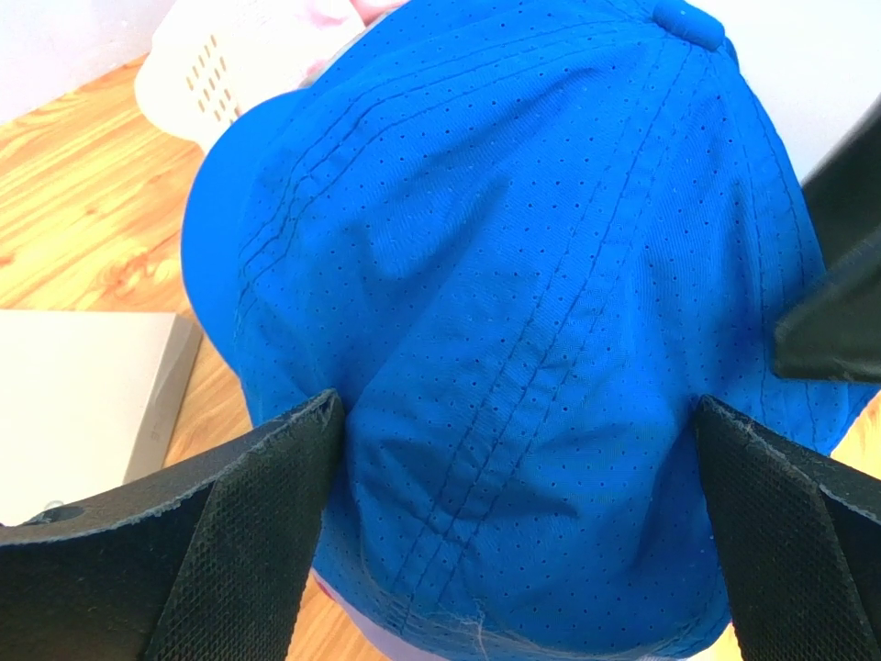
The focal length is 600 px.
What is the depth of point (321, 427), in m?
0.13
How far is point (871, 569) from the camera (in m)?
0.07
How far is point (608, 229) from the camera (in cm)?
12.4
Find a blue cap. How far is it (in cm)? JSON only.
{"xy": [504, 251], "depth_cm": 12.1}
